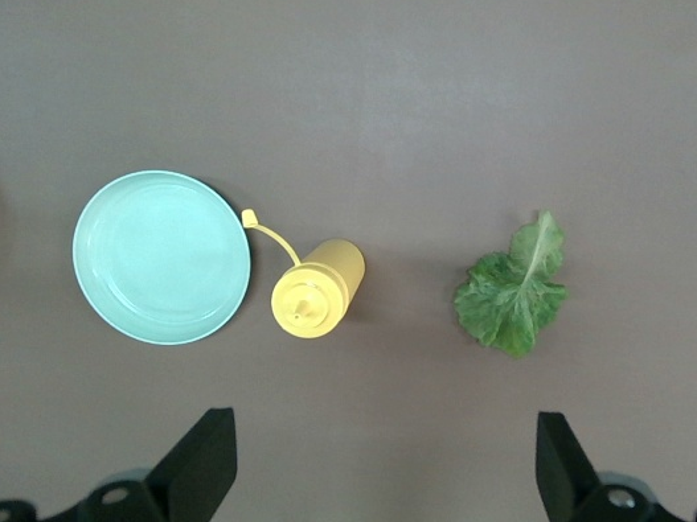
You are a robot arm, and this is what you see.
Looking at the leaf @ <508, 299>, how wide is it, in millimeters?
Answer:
145 mm wide.
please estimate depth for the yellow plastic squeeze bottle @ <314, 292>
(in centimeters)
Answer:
Depth: 42.5 cm.
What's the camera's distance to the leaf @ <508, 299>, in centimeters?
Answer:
The leaf @ <508, 299> sits about 58.3 cm away.
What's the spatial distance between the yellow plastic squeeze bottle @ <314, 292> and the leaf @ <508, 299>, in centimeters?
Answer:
The distance is about 24.6 cm.
